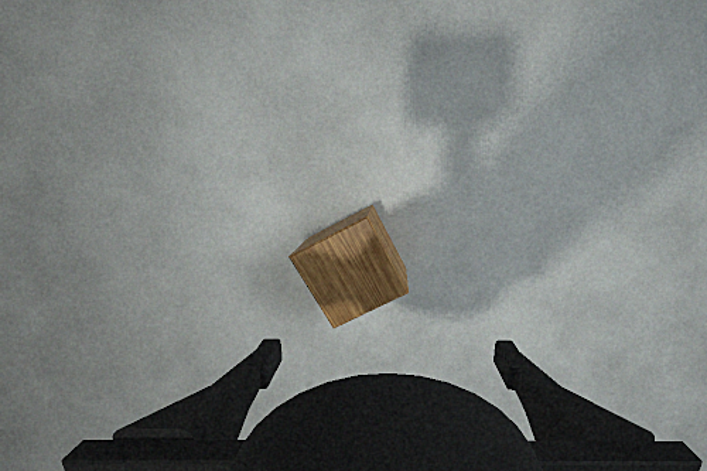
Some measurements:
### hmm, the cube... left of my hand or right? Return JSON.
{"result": "left"}

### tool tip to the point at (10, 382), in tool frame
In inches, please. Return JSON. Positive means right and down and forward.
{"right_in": -11.3, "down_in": 3.9, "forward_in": 4.7}

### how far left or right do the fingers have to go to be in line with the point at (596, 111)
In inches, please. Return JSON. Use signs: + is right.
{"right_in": 5.0}

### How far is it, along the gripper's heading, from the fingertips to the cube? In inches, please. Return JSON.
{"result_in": 2.7}

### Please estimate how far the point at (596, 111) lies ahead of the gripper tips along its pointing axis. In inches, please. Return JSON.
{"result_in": 4.7}

